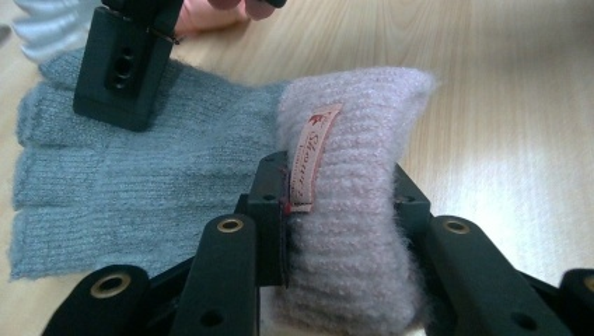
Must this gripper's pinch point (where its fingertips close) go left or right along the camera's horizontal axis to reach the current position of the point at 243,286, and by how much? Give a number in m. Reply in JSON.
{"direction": "left", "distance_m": 0.020}

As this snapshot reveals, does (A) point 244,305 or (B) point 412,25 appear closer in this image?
(A) point 244,305

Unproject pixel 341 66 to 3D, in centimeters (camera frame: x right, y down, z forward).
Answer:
(3.1, -6.9, 20.8)

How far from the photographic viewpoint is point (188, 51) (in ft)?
0.794

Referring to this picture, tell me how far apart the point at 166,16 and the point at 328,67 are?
0.394ft

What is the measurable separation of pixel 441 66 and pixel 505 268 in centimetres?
17.1

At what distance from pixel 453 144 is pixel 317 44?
12.0 centimetres

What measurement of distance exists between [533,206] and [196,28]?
0.251m

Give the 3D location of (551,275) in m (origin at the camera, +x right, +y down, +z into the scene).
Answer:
(0.108, 0.046, 0.127)

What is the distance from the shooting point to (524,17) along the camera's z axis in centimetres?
20.6

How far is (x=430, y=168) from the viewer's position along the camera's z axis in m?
0.160

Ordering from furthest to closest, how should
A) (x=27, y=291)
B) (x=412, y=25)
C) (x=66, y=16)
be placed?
(x=66, y=16) → (x=412, y=25) → (x=27, y=291)

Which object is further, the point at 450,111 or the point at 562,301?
the point at 450,111

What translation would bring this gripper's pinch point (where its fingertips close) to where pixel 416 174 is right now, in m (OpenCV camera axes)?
(0.053, -0.003, 0.048)

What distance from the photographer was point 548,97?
172mm

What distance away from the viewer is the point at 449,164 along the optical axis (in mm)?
160

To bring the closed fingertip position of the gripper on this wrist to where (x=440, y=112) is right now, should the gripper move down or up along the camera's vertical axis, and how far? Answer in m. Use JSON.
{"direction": "up", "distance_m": 0.039}

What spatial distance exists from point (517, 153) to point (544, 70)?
66 millimetres

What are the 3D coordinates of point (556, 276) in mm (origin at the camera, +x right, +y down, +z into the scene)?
(110, 46, 127)

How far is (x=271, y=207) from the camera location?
7.5 centimetres

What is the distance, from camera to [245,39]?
0.780ft

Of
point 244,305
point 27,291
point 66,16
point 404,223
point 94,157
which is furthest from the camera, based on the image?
point 66,16

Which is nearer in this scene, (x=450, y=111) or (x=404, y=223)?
(x=404, y=223)

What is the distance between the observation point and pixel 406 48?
0.208 m

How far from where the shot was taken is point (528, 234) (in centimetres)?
13.7

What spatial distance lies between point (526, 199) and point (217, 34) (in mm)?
238

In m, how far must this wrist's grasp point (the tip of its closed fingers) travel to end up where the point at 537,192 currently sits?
0.112
